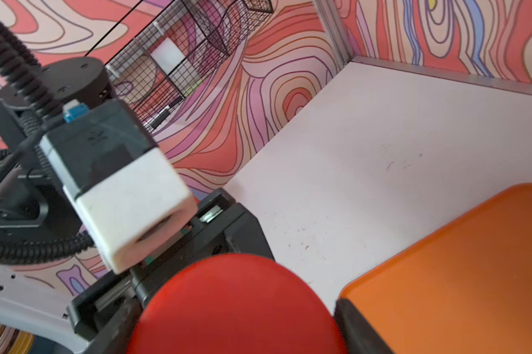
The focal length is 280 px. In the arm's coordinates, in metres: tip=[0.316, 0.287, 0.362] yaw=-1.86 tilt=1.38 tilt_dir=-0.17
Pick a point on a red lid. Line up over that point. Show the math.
Red lid: at (236, 339)
Spot straight below the gripper: (242, 315)
Error right in the image: about 0.007 m (measured in the arm's xy plane; from this camera angle, the point appears left of the landing spot)
Error up in the image: about -0.014 m
Image right, in the arm's axes = (cos(yaw), sin(yaw)) = (cos(-1.86), sin(-1.86)) = (-0.285, -0.958)
Image up, in the arm's axes = (-sin(yaw), cos(yaw)) = (0.958, -0.285)
Move = error right * image right + error up * image up = 0.007 * (-0.285, -0.958) + (-0.014) * (0.958, -0.285) = (-0.015, -0.003) m
Goal = tip + move = (0.316, 0.287) + (-0.015, -0.003) = (0.301, 0.284) m
Length of the move = sqrt((-0.015)^2 + (-0.003)^2) = 0.015 m
Lined up to begin with (within 0.02 m)? 0.015 < 0.02, so yes
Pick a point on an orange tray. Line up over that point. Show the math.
Orange tray: at (516, 309)
Spot straight below the gripper: (242, 315)
Error right in the image: about 0.142 m
Error up in the image: about 0.103 m
Image right, in the arm's axes = (cos(yaw), sin(yaw)) = (cos(-1.86), sin(-1.86)) = (-0.285, -0.958)
Image up, in the arm's axes = (-sin(yaw), cos(yaw)) = (0.958, -0.285)
Move = error right * image right + error up * image up = 0.142 * (-0.285, -0.958) + 0.103 * (0.958, -0.285) = (0.058, -0.165) m
Goal = tip + move = (0.316, 0.287) + (0.058, -0.165) = (0.374, 0.122) m
Length of the move = sqrt(0.058^2 + (-0.165)^2) = 0.175 m
Lined up to begin with (within 0.02 m)? 0.175 >= 0.02, so no
